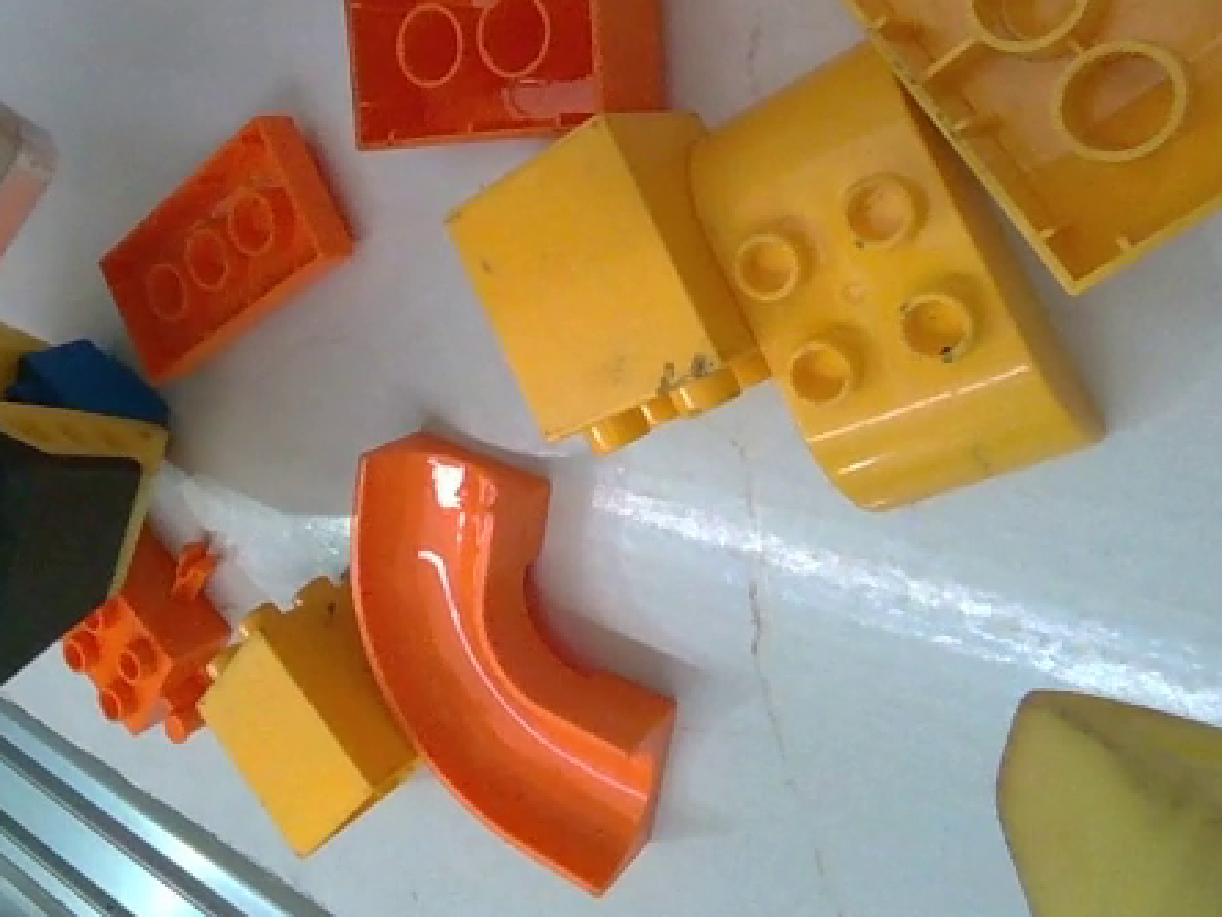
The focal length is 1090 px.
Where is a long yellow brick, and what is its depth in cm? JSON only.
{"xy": [1052, 23], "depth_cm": 12.5}
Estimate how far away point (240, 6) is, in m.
0.224
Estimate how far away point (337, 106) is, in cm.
21.3
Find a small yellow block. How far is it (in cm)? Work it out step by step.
Position in the image: (301, 725)
Opposite edges: (252, 619), (377, 801)
Apparent span = √((377 − 252)² + (801 − 619)²) = 221 px
Real span ≈ 4.2 cm
Depth = focal length × real span / apparent span = 1090 × 4.2 / 221 = 20.7 cm
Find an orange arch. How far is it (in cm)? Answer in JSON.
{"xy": [488, 643], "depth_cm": 19.3}
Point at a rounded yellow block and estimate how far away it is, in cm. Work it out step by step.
Position in the image: (887, 312)
Opposite edges: (772, 97), (981, 481)
Apparent span = √((981 − 772)² + (481 − 97)²) = 437 px
Real span ≈ 5.9 cm
Depth = focal length × real span / apparent span = 1090 × 5.9 / 437 = 14.7 cm
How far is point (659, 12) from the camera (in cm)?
16.7
